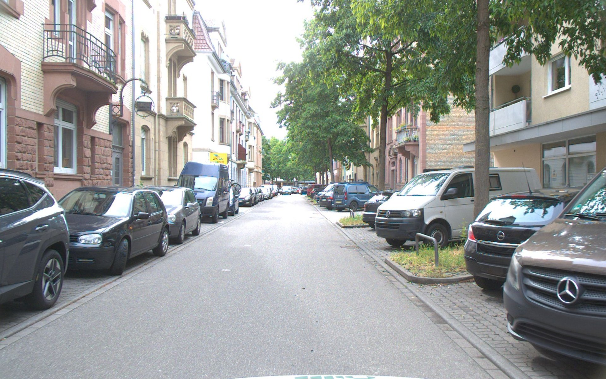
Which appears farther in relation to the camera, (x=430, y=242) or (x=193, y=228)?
(x=193, y=228)

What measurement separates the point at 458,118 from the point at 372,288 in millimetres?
27966

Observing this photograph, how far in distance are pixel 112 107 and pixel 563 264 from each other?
16.9 meters

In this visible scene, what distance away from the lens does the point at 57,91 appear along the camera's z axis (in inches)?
519

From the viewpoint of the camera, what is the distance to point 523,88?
2418cm

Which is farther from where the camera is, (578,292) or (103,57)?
(103,57)

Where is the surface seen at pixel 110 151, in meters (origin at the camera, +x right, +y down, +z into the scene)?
(-6.89, -1.17, 17.79)

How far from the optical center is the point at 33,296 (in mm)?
6021

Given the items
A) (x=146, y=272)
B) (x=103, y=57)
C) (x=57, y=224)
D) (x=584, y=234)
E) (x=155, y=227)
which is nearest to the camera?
(x=584, y=234)

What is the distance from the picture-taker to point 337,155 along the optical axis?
5670cm

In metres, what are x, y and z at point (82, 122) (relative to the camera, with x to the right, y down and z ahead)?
(-6.89, -1.85, 15.58)

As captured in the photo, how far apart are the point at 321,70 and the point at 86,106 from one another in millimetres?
9455

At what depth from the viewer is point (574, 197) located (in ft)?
17.4

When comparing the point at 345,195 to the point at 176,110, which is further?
the point at 345,195

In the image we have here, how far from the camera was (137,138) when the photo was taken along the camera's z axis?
824 inches

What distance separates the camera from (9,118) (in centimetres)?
1171

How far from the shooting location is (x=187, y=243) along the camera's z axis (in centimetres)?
1380

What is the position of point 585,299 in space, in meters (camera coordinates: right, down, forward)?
(2.11, 0.82, 3.88)

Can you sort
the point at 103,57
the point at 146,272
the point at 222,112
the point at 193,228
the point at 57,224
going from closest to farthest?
the point at 57,224, the point at 146,272, the point at 193,228, the point at 103,57, the point at 222,112

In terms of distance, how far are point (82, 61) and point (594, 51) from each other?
12279 mm

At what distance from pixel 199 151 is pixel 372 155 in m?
21.6

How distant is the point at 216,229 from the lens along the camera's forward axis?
18798mm

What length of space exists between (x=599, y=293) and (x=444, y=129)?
31.0 metres
